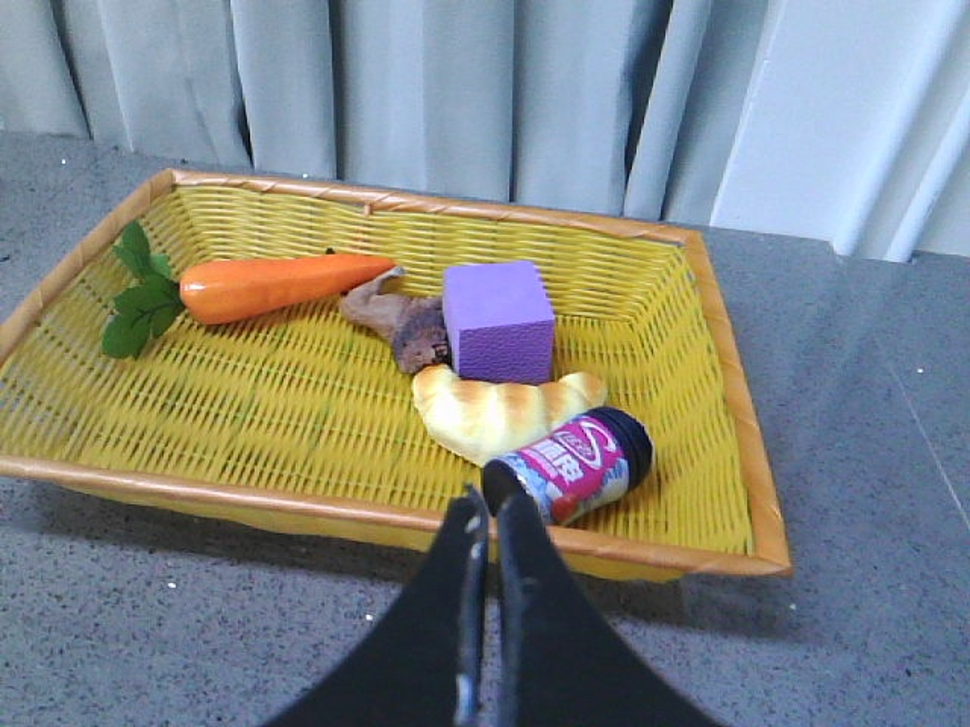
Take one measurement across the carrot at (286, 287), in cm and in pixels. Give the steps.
Actual size ~ 11.8 cm
Edges: (179, 294), (364, 283)
Size in the image = sqrt((364 - 179)**2 + (294 - 283)**2) = 185 px
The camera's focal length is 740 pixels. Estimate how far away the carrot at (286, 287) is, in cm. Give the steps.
Distance from the camera = focal length * actual size / size in the image = 740 * 11.8 / 185 = 47.2 cm
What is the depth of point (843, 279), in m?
0.644
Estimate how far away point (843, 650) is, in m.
0.366
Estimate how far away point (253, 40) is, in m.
0.612
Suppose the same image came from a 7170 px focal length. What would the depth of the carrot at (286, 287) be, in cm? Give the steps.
Distance from the camera = focal length * actual size / size in the image = 7170 * 11.8 / 185 = 457.3 cm
